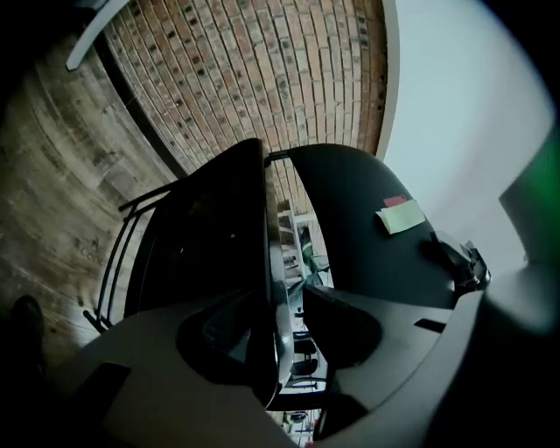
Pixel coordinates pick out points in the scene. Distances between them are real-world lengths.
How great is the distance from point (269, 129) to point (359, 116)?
0.545 meters

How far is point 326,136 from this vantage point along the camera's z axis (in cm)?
69.1

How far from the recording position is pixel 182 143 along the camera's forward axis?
61.2cm

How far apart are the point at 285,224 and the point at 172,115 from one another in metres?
1.062

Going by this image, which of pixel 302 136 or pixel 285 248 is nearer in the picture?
pixel 302 136

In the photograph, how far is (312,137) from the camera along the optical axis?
27.53 inches

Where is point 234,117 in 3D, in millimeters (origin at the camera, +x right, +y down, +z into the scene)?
(-224, -543, 567)

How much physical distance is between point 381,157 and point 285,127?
0.652 m

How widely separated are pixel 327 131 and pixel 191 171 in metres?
0.913

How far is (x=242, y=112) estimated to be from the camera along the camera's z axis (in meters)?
0.552

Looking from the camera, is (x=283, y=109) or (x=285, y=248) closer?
(x=283, y=109)

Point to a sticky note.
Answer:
[401,214]

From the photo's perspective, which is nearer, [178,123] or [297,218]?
[178,123]

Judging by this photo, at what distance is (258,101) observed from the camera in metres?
0.516

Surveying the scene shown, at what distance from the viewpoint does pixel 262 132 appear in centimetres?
65.3

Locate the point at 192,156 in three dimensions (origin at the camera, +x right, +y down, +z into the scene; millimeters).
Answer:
(-530, -409, 693)

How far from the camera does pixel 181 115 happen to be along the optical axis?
1.608 feet

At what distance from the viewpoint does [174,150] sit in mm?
636
